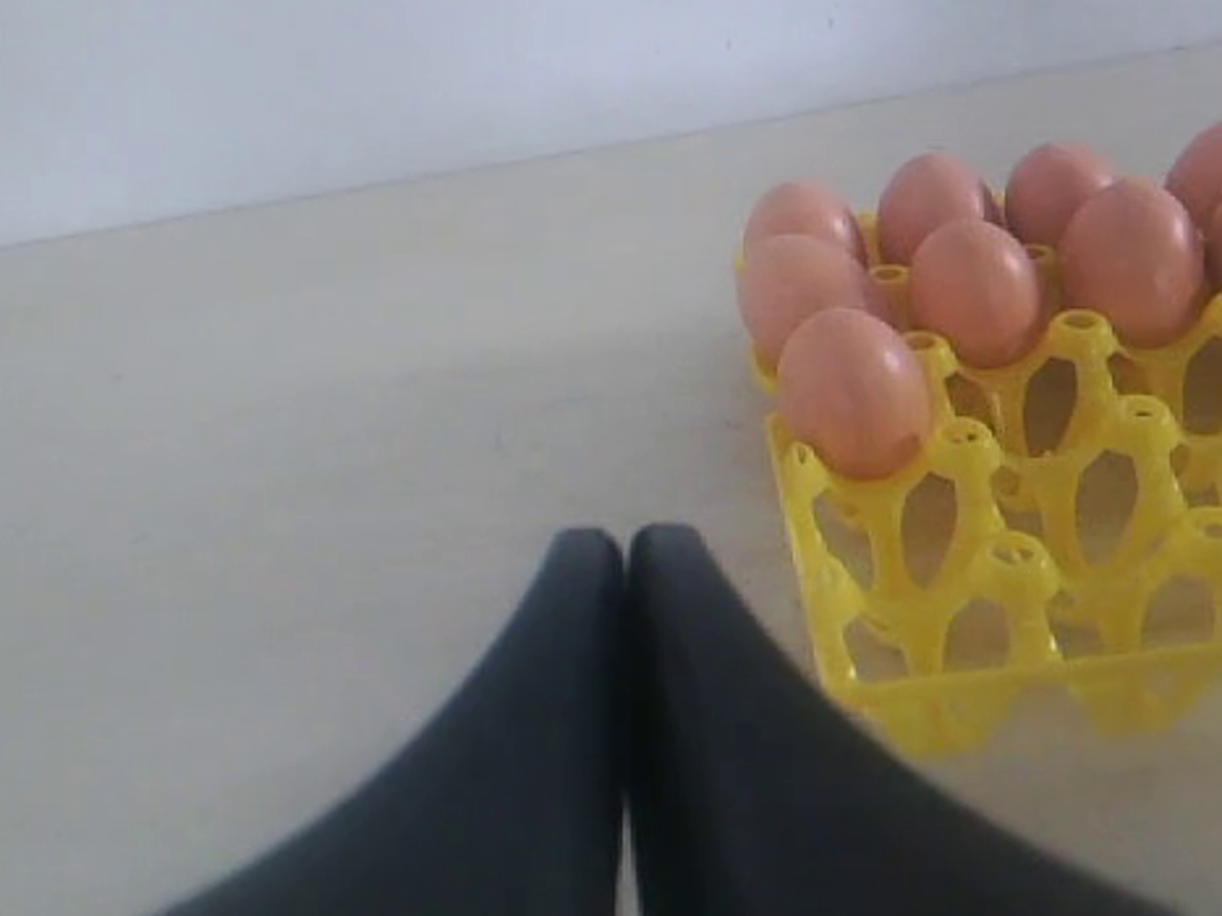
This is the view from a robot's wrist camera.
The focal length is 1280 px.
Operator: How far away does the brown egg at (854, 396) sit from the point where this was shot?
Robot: Roughly 34.8cm.
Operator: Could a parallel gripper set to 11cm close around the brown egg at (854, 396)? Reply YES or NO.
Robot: YES.
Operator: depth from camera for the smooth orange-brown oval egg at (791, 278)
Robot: Roughly 40.4cm.
